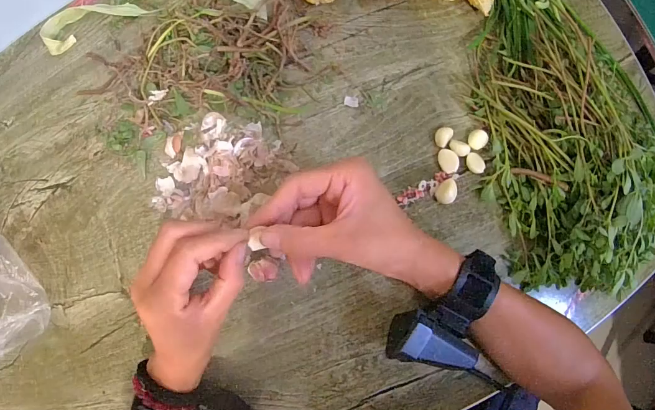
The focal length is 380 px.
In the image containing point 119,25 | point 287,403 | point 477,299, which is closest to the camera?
point 477,299

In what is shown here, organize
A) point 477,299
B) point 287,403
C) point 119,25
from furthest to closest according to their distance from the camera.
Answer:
point 119,25
point 287,403
point 477,299

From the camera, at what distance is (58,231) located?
12.72 inches

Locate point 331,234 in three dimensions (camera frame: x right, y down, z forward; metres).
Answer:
(0.003, 0.019, 0.255)

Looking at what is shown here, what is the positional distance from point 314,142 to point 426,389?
239mm

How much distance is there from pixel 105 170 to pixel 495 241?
1.239 ft

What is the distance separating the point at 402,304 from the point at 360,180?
0.119 meters

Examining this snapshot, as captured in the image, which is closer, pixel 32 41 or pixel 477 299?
pixel 477 299

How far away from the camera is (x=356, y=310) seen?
314 mm

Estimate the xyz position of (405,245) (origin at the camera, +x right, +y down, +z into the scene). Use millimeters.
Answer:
(55, 27, 262)

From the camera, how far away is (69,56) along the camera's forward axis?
13.99 inches

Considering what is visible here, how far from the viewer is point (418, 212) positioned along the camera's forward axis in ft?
1.068

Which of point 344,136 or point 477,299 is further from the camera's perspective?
point 344,136

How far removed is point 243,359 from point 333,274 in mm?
107

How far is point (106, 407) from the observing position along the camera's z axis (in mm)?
294

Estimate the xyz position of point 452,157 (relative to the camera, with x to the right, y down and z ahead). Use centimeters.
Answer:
(11.3, -4.0, 32.7)

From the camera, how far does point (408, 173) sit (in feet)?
1.086

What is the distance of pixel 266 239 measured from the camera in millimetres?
253

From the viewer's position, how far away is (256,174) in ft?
1.077

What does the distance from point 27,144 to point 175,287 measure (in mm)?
299

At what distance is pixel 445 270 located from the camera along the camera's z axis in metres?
0.266

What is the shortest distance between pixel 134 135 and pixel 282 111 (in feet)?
0.483
